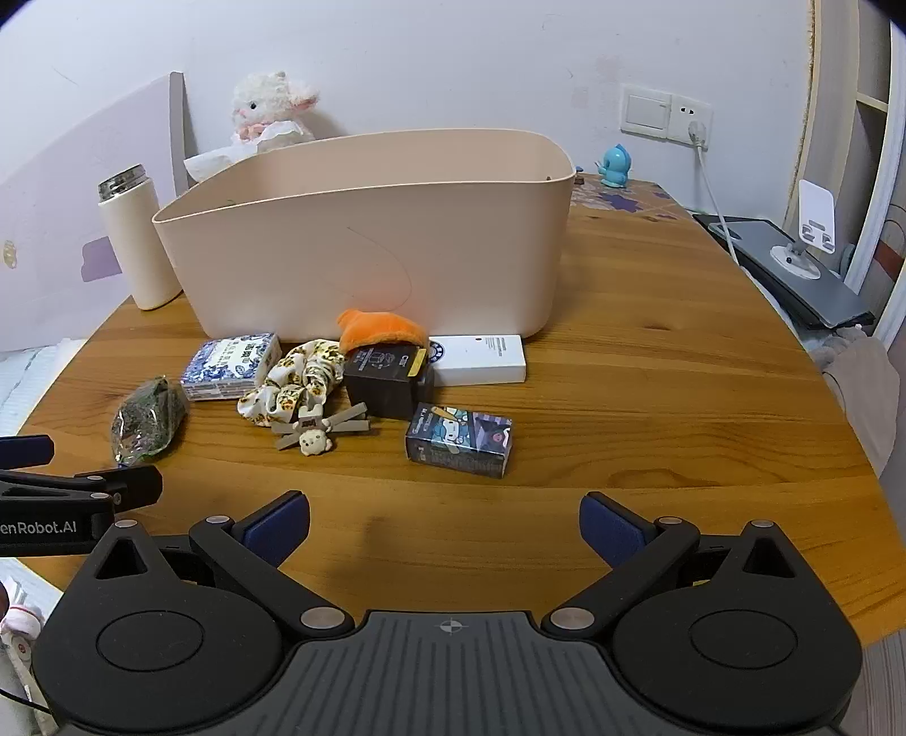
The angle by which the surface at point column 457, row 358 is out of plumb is 86 degrees.
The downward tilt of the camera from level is 41 degrees.
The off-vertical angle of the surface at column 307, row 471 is 90 degrees.
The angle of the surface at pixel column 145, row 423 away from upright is 55 degrees.
